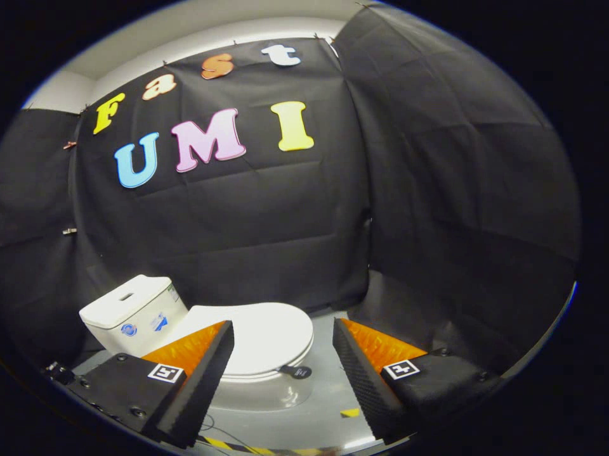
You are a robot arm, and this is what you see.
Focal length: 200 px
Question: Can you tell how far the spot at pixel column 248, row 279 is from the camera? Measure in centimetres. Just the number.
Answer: 105.9

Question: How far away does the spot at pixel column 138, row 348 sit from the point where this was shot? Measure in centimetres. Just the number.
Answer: 34.2

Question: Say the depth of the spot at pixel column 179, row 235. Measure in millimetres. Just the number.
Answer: 947

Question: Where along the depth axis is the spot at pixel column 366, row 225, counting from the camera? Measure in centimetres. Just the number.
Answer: 108.5

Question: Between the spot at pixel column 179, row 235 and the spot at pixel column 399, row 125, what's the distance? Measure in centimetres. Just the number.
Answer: 121.8

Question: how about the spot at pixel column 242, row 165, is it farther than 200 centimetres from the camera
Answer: No.

